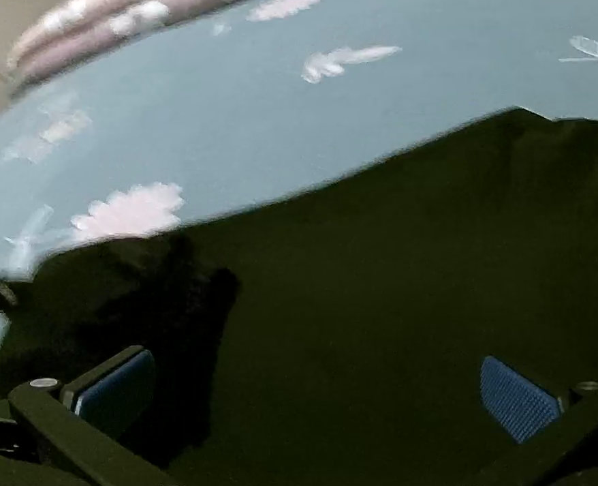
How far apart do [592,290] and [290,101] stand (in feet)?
1.242

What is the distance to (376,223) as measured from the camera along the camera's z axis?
294 millimetres

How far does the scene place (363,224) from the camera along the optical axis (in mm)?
298

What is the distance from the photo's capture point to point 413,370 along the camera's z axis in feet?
0.706

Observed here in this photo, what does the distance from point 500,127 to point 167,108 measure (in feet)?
1.579

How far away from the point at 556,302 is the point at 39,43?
1676mm

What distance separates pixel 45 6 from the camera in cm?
213.8

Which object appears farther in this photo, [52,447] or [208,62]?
[208,62]

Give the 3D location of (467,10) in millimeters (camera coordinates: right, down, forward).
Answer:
(202, -282, 545)

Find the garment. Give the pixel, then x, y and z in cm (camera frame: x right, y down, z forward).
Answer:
(508, 279), at (10.1, 1.8, 23.0)

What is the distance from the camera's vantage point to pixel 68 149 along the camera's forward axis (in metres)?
0.703

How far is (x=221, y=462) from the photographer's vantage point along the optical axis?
21.7 centimetres

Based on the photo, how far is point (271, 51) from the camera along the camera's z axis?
676 millimetres

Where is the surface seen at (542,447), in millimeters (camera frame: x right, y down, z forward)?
(39, 33, 70)

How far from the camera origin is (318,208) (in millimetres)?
323

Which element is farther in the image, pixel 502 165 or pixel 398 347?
pixel 502 165

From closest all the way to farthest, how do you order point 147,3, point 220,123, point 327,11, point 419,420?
point 419,420
point 220,123
point 327,11
point 147,3

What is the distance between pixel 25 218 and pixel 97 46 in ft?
3.030
